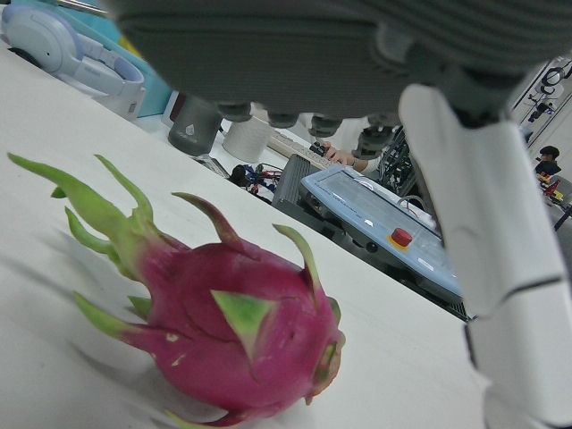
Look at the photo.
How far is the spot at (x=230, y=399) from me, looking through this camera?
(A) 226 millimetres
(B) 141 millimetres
A

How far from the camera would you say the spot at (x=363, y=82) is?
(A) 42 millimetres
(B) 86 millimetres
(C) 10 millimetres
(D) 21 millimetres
B

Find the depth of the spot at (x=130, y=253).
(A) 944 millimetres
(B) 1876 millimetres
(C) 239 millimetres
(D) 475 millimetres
C

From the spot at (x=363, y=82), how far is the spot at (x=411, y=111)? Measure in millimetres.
13 millimetres

